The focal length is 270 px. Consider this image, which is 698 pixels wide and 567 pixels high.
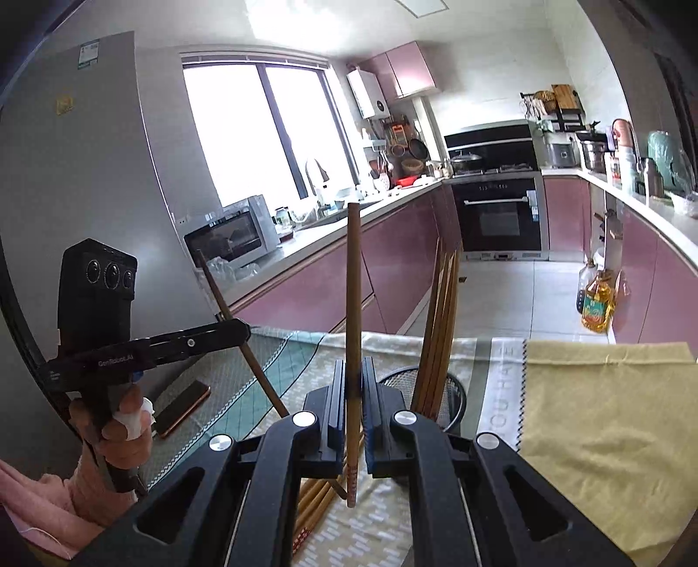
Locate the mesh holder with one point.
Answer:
[456,393]

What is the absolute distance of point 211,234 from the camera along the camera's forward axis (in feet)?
2.79

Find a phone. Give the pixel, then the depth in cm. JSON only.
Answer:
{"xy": [183, 408], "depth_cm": 41.1}

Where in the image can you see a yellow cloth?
[611, 415]

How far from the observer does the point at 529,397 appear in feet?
0.82

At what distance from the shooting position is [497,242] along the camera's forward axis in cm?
207.3

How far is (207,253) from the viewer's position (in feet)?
2.81

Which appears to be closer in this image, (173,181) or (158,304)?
(158,304)

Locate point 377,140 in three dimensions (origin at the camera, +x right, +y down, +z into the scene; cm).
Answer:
(24.9, -150.5, 216.0)

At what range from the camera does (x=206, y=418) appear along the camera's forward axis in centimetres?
38.8

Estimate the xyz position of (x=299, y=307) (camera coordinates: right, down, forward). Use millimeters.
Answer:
(-184, 21, 970)

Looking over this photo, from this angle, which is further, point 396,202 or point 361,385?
point 396,202

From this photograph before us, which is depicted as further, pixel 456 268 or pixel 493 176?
pixel 493 176

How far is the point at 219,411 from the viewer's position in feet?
1.31

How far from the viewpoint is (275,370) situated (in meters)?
0.47

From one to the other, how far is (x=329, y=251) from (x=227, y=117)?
1185 mm

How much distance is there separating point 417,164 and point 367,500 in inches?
110.97

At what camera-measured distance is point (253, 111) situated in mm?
1406

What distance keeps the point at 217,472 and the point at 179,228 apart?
3.141 feet

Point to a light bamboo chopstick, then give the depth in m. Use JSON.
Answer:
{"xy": [352, 283], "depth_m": 0.109}

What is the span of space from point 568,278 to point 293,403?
2102 mm
